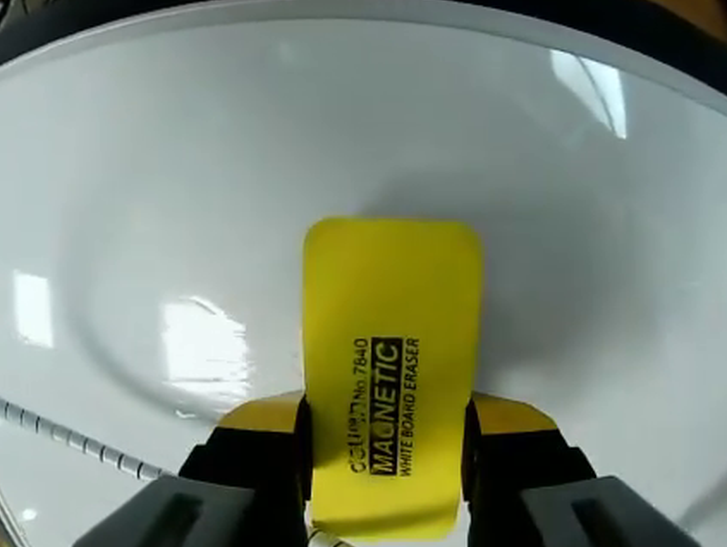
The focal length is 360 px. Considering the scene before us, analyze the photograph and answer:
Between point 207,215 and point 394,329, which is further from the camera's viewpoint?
point 207,215

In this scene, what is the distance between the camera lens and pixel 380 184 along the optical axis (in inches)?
5.41

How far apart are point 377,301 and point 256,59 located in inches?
4.74

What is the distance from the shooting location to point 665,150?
0.427ft

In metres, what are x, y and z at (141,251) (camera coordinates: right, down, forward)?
(-0.101, -0.008, 0.143)

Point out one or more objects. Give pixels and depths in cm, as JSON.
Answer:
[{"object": "eraser", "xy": [390, 362], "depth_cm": 9.1}, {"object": "white board", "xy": [174, 164], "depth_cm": 13.9}]

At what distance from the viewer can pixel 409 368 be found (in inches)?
3.59

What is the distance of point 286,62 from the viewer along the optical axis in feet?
0.441

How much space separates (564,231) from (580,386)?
0.073 m

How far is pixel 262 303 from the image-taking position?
143 mm

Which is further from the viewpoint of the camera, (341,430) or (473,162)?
(473,162)

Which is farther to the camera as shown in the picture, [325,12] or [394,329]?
[325,12]

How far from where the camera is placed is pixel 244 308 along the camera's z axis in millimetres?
143

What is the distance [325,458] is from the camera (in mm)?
93

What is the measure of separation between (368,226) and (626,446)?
0.613 ft

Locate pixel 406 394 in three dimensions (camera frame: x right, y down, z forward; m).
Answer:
(0.011, 0.032, 0.091)

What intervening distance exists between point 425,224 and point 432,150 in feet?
0.191

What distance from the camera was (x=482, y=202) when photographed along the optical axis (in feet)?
0.449
